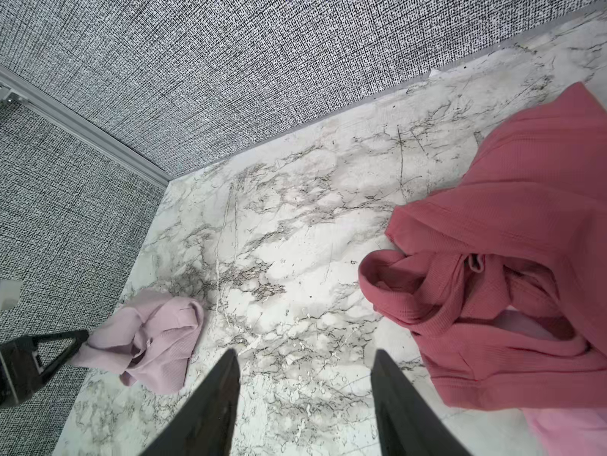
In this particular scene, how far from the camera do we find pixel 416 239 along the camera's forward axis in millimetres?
242

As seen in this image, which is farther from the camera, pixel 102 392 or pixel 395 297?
pixel 102 392

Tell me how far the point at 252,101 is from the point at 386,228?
0.40 m

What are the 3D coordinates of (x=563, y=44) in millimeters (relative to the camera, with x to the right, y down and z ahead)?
(312, -206, 293)

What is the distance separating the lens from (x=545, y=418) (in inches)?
6.87

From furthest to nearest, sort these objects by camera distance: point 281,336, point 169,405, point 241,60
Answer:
point 241,60 → point 169,405 → point 281,336

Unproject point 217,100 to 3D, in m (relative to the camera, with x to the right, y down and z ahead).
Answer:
(-0.190, -0.265, 0.560)

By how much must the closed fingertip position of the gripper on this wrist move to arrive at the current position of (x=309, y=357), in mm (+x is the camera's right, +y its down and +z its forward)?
(7, 101, 223)

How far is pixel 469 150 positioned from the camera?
0.31 metres

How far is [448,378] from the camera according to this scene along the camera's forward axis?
8.57 inches

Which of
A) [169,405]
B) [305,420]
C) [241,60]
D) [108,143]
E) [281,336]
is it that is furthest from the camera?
[108,143]

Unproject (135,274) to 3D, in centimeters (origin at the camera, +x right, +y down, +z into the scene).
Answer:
(-44.0, 11.3, 67.6)

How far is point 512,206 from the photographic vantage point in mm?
182

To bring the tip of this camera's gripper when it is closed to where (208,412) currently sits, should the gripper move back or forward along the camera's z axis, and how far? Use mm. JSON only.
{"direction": "back", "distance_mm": 26}

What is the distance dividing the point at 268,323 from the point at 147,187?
0.68 m

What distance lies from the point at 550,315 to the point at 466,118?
0.24 meters

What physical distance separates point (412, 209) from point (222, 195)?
457mm

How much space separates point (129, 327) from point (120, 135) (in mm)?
548

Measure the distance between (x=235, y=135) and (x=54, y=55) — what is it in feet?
1.25

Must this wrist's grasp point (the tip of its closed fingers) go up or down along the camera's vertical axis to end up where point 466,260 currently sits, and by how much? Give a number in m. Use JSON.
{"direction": "up", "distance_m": 0.022}

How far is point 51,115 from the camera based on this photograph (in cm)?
63.7

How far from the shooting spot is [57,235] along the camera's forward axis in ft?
2.10

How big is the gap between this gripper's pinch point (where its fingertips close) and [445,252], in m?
0.18

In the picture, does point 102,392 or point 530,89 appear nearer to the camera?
point 530,89

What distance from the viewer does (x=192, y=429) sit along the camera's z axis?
62mm

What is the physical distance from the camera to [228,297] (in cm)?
44.5

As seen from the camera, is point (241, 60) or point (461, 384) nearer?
point (461, 384)
